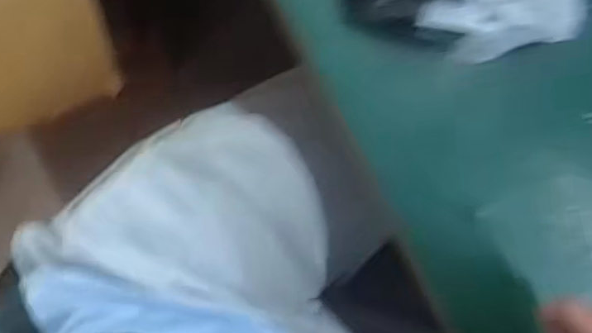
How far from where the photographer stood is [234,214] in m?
0.45

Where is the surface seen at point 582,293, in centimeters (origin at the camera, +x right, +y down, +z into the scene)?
(18.7, 8.4, 48.3)

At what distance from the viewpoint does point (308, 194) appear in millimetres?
451

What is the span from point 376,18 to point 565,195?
18.7 centimetres

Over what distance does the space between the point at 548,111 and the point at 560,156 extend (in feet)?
0.10

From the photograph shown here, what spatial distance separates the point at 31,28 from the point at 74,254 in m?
0.19

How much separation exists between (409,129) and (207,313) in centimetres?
17.4

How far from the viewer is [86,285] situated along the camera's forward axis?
0.43 metres

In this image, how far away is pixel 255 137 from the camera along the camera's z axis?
1.477 ft

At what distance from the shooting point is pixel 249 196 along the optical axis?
44.9cm

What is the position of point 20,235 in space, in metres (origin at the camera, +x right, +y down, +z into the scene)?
(-0.198, 0.050, 0.450)

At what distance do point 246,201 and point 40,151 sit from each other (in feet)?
2.14

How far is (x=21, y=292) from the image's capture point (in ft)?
1.41

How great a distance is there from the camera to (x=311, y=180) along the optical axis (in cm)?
44.7

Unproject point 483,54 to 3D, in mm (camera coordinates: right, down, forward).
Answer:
(106, -66, 400)

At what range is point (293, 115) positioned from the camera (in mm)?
433

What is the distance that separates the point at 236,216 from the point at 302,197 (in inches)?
1.82

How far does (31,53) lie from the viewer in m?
0.52
